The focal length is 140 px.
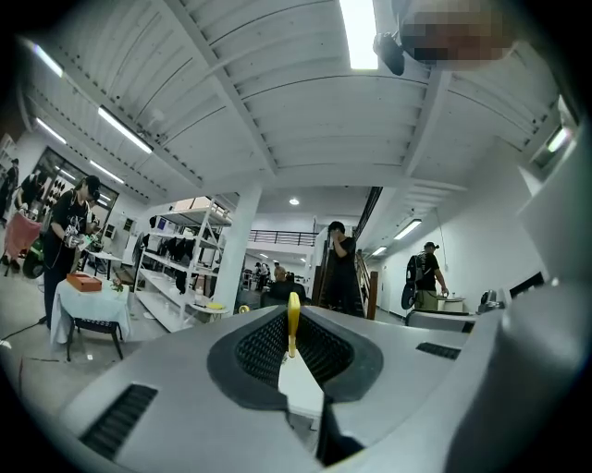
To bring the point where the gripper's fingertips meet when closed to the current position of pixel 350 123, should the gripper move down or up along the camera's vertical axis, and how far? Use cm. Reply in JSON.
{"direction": "up", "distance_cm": 136.7}

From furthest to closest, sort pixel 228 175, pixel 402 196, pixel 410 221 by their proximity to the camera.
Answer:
pixel 410 221
pixel 228 175
pixel 402 196

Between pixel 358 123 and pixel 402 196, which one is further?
pixel 402 196

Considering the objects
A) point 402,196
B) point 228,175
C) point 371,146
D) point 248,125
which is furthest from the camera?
point 228,175

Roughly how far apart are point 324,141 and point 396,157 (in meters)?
1.05

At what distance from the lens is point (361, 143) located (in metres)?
1.52

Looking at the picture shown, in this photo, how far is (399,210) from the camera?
2639mm

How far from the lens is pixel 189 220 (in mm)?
2254

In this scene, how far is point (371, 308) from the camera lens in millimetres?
2769

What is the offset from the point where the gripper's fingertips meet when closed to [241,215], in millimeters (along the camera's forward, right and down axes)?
(1947, -803, -374)

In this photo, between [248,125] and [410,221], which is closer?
[248,125]

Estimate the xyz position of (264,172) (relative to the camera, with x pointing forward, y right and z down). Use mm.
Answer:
(2293, -519, -1129)

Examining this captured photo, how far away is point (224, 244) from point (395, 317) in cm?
501.5

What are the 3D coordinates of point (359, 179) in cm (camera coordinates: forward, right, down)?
(183.0, 94.7, -82.5)

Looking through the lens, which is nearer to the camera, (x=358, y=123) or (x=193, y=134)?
(x=358, y=123)

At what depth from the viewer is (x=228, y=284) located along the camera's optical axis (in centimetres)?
178.2

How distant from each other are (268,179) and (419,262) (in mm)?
2852

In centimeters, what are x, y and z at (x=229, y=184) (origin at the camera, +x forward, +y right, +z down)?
(250.1, -124.8, -102.5)

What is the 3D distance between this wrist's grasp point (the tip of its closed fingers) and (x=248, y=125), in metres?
1.92

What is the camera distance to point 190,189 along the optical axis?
2942mm

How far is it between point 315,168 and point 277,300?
190.8 centimetres

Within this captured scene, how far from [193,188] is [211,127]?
6.251 ft

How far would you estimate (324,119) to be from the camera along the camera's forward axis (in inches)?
51.80

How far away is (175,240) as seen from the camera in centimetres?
165.5

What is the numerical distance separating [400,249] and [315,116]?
4.48 m

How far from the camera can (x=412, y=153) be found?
1276 millimetres

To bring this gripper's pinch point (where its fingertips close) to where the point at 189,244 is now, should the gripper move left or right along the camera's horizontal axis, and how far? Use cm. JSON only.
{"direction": "left", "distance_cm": 133.5}
